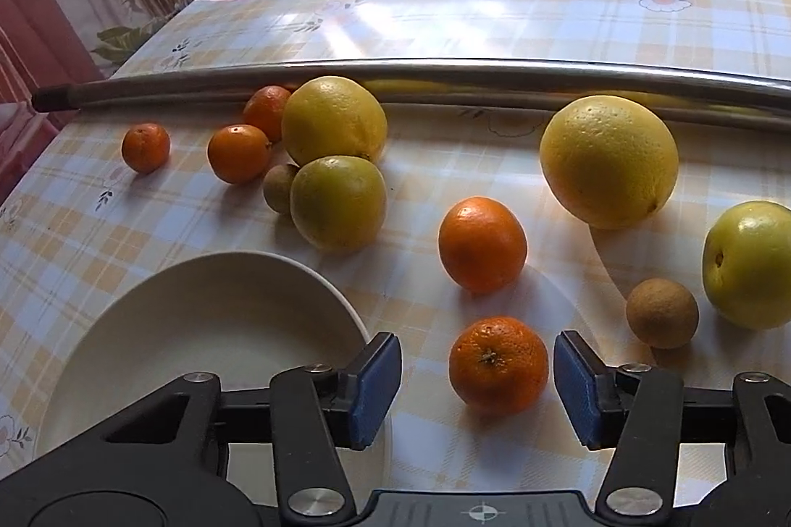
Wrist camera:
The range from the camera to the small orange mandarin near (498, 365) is 17.5 cm.
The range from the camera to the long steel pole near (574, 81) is 27.3 cm.
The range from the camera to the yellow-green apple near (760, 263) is 16.5 cm.
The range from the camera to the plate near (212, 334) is 24.1 cm.
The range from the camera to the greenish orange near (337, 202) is 23.6 cm.
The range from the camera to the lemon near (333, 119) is 26.4 cm.
